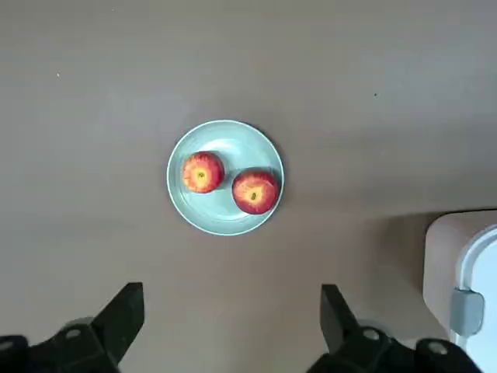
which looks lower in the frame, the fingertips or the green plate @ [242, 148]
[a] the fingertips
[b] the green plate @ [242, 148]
[a] the fingertips
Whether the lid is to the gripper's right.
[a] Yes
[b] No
[a] Yes
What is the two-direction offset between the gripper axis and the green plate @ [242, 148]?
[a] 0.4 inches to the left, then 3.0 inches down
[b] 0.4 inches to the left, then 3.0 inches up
[b] 0.4 inches to the left, then 3.0 inches up
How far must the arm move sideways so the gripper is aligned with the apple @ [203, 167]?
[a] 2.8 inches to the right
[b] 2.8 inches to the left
[b] 2.8 inches to the left
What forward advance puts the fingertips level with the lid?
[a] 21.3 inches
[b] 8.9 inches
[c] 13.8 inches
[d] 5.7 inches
[b] 8.9 inches
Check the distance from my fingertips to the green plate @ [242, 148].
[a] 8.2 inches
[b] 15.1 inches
[b] 15.1 inches
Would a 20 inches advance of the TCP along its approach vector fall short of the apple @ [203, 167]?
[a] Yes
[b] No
[b] No
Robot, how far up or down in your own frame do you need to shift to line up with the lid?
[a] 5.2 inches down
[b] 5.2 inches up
[a] 5.2 inches down
